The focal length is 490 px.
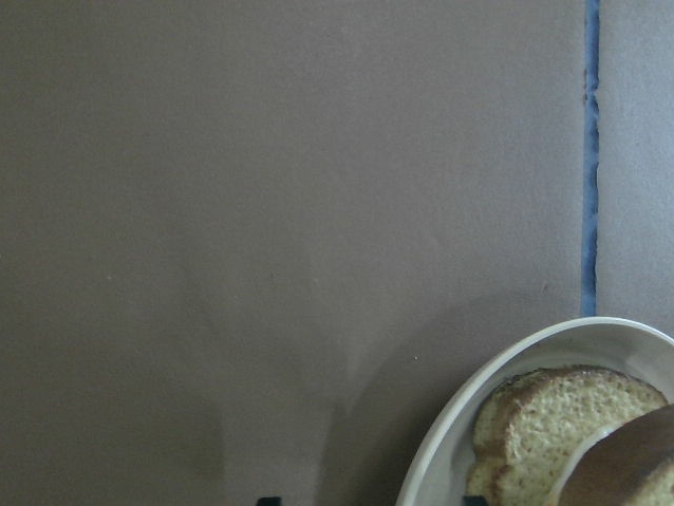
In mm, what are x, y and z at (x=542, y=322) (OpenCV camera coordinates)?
(96, 32, 228)

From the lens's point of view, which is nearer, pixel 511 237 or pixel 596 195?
pixel 511 237

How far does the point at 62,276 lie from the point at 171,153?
0.177ft

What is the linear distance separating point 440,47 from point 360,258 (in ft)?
0.335

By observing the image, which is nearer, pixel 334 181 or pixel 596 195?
pixel 334 181

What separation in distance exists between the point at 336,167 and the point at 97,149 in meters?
0.085

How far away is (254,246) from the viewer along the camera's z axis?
181 mm

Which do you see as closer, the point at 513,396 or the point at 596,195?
the point at 513,396

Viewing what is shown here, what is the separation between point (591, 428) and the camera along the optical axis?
0.199 meters

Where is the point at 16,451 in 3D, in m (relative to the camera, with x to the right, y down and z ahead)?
(-0.098, 0.061, 0.149)

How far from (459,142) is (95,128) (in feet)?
0.476

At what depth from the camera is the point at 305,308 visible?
0.611 feet

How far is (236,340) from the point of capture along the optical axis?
176mm

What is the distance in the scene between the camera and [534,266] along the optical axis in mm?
229

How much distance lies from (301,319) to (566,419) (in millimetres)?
114

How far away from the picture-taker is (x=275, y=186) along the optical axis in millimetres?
185

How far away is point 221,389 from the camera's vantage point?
0.567 ft

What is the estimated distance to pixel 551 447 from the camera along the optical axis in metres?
0.191

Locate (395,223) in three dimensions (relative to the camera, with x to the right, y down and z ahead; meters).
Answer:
(0.024, -0.012, 0.203)

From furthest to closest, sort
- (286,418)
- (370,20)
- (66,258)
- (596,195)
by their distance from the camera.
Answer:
(596,195)
(370,20)
(286,418)
(66,258)

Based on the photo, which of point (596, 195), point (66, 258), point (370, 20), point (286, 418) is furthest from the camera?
point (596, 195)

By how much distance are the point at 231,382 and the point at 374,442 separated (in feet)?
0.203

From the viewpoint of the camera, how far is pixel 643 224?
0.848 feet
